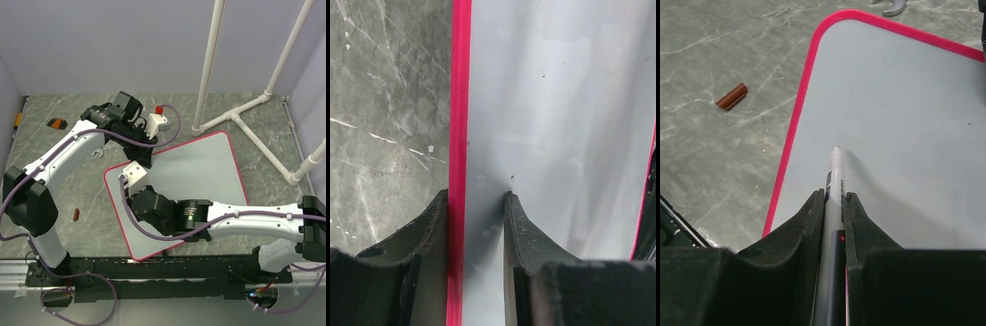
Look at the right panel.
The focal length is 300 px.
Prompt: What depth would a depth sensor at the camera report for the surface at <789, 22>?
(A) 407 mm
(B) 811 mm
(C) 1617 mm
(D) 204 mm
Response: A

Prompt: What depth would a depth sensor at the camera report for the white marker @ <833, 184>?
(A) 214 mm
(B) 99 mm
(C) 145 mm
(D) 314 mm
Response: C

Prompt: What depth would a depth sensor at the camera report for the whiteboard @ <934, 156>?
(A) 190 mm
(B) 96 mm
(C) 135 mm
Response: A

